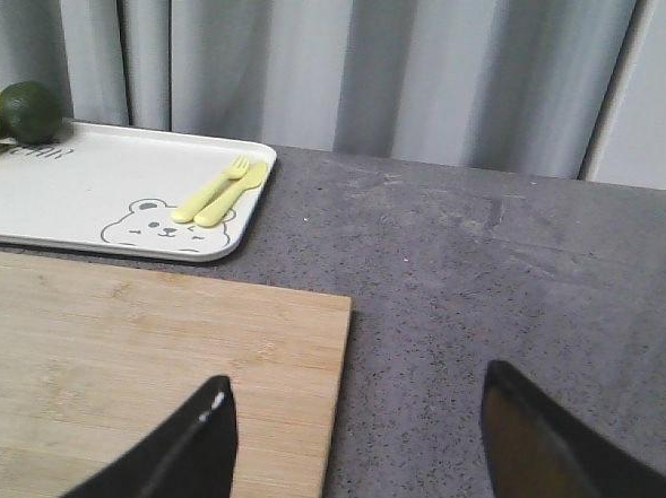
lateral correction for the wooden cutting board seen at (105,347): left
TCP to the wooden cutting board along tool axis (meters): 0.229
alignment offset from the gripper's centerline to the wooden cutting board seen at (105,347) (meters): 0.169 left / 0.116 down
